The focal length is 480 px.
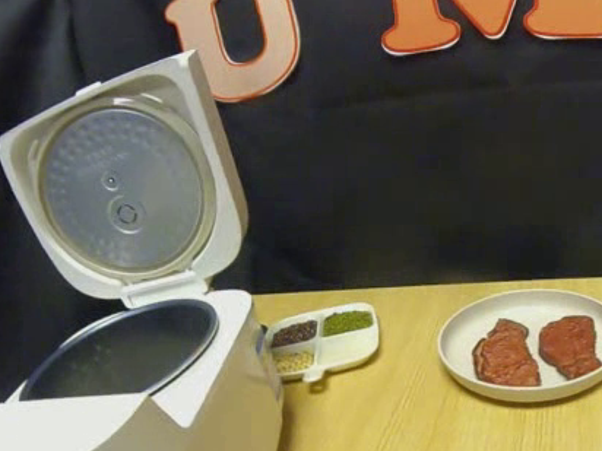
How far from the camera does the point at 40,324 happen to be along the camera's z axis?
104.6 cm

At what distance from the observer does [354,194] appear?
771 millimetres

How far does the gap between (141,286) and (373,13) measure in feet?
1.755

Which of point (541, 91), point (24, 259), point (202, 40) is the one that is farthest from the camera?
point (24, 259)

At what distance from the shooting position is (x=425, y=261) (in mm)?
747

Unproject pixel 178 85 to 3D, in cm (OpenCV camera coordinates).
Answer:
(-10.3, -13.1, 35.7)

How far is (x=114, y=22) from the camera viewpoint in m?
0.891

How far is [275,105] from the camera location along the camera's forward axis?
30.81 inches

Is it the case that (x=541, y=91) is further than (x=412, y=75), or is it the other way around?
(x=412, y=75)

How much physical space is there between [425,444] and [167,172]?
0.354m

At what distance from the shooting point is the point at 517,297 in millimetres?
515

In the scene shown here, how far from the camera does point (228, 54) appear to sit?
2.591 ft

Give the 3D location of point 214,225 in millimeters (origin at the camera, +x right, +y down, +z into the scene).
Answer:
(-79, -2, 419)

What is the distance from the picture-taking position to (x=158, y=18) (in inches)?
32.86

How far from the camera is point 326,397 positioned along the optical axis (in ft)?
1.543

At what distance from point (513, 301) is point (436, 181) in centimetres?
25.8

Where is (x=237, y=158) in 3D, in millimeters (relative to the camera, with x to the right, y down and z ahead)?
(-122, -143, 861)

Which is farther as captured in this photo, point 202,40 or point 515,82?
point 202,40

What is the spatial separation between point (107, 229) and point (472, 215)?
1.678 ft

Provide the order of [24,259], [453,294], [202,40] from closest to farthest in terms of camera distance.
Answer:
[453,294] → [202,40] → [24,259]

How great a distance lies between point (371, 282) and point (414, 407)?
422 mm

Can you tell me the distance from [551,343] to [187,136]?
0.419 metres

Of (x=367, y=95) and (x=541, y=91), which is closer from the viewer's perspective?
(x=541, y=91)
